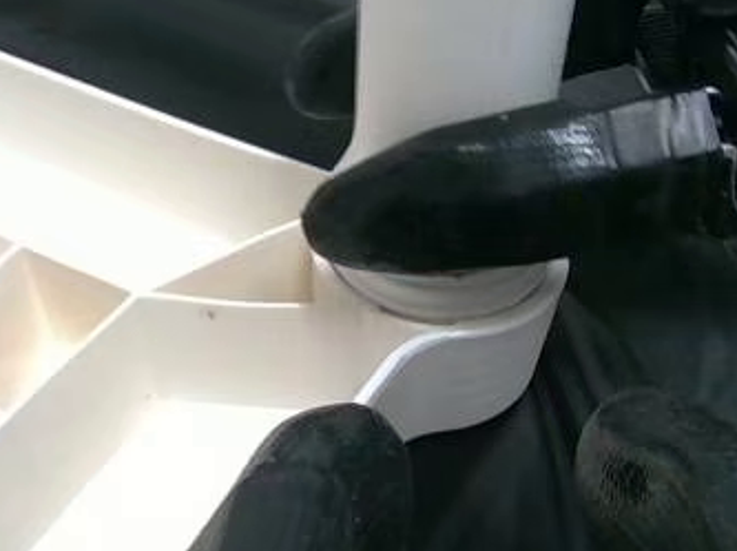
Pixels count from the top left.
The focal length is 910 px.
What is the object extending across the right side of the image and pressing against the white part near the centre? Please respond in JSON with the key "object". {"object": "black gripper finger"}
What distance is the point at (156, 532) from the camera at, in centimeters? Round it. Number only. 15
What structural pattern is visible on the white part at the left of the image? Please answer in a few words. Intersecting raised ribs
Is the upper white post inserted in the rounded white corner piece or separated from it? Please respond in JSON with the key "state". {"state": "inserted"}
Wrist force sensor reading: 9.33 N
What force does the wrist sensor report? The wrist sensor reports a force of 9.33 N.
